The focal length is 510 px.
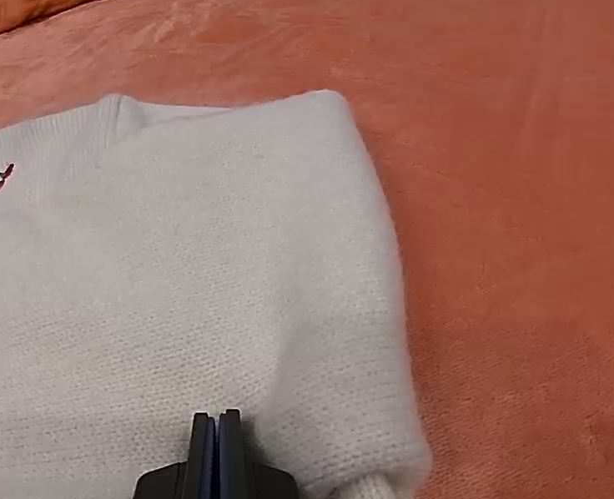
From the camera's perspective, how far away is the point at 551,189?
18.7 centimetres

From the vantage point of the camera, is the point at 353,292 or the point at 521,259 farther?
the point at 521,259

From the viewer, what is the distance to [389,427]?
10.1 cm

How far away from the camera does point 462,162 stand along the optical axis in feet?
0.665

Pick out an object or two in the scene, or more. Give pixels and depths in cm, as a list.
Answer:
- cream cardigan (23, 339): 13.5 cm

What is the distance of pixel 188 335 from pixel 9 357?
2.22 inches

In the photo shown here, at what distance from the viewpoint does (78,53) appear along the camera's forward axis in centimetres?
38.2

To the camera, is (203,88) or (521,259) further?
(203,88)

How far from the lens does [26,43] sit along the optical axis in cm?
46.1

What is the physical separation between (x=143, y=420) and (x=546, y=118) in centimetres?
22.4

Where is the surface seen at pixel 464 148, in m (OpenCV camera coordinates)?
(0.068, -0.043, 0.210)

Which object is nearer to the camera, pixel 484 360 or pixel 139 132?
pixel 484 360

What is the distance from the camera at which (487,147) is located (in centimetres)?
21.1

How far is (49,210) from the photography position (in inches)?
6.92

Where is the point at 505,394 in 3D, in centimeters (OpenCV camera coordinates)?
(5.2, 3.6, 12.3)

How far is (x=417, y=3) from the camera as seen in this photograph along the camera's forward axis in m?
0.394

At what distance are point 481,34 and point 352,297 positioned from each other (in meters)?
0.283
